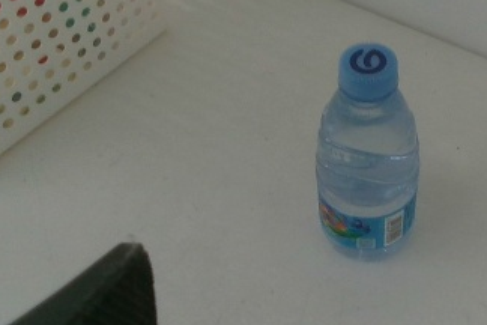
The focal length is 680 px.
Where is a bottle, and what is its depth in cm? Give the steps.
Position in the image: (369, 146)
Edge pixels: (317, 151), (417, 151)
Span in the image = 417 - 317 = 100 px
Physical span ~ 5.7 cm
Depth = focal length * physical span / span in the image = 680 * 5.7 / 100 = 38.8 cm
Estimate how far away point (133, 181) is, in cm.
50.9
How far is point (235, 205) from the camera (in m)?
0.494
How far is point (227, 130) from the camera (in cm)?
54.0
